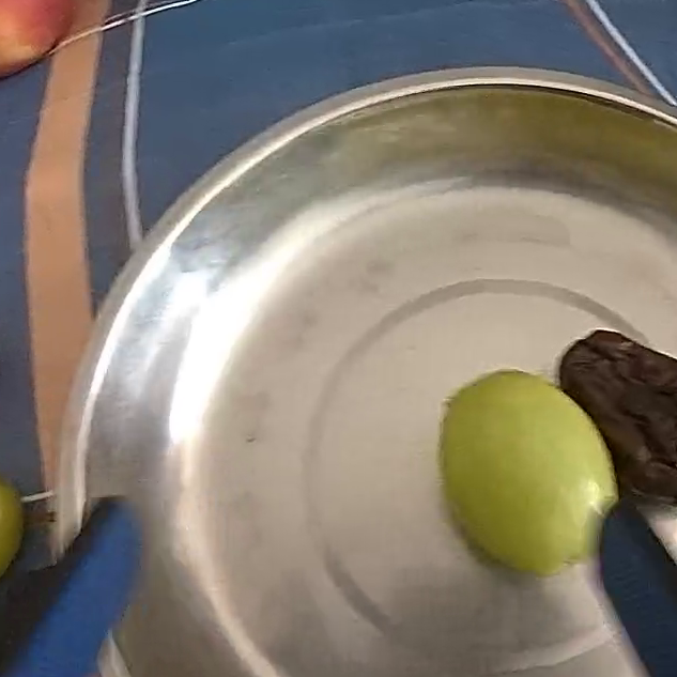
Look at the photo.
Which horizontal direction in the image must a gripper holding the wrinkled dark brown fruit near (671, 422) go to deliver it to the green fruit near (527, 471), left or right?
left
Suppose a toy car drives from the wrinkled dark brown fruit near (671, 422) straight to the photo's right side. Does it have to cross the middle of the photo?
no
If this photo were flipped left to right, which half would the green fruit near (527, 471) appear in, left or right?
left
